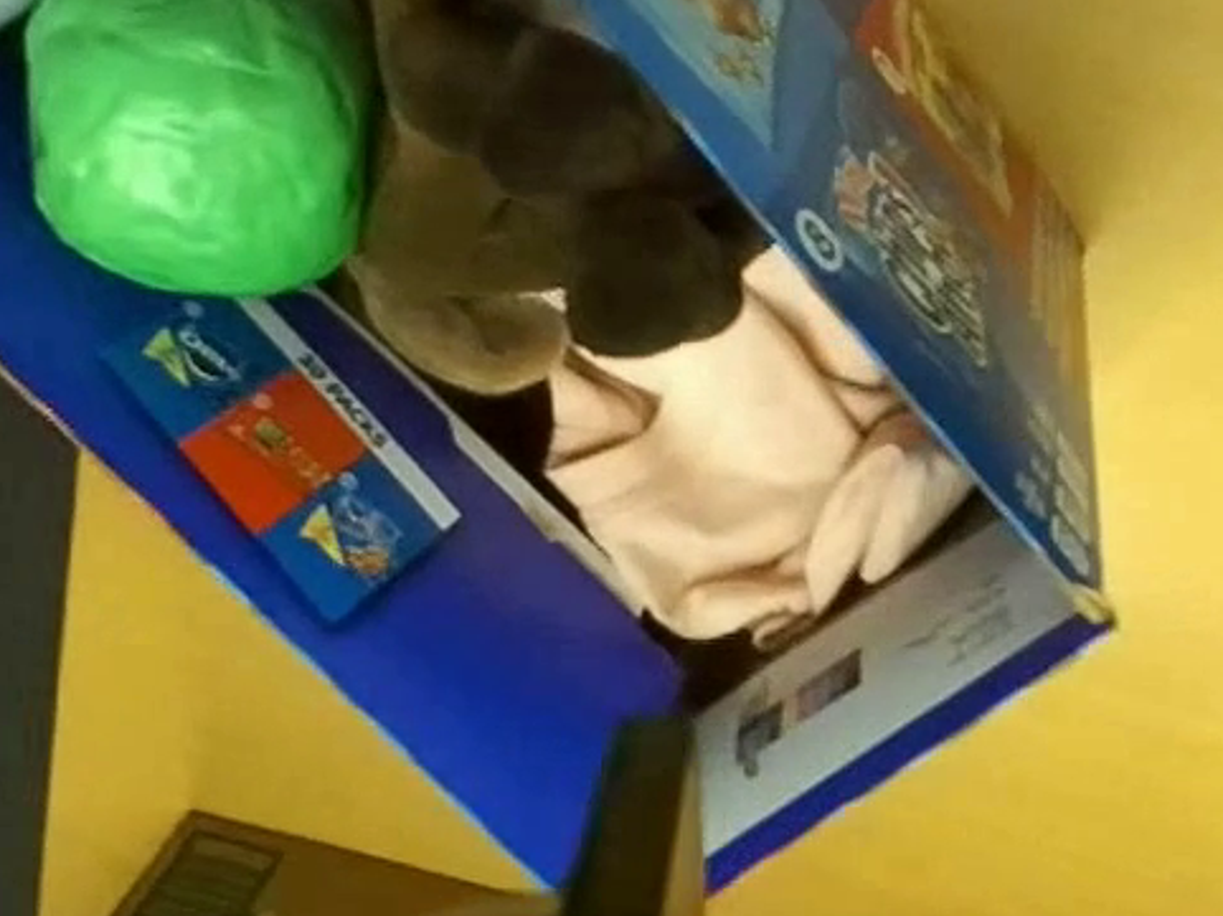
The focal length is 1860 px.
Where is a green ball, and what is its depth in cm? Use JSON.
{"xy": [199, 120], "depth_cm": 37.9}
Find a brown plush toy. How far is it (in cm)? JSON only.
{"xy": [531, 140], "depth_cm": 34.7}
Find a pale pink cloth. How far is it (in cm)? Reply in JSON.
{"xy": [734, 458], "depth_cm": 49.8}
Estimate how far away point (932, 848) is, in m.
0.715
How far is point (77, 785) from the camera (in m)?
0.755
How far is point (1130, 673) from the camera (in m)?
0.665
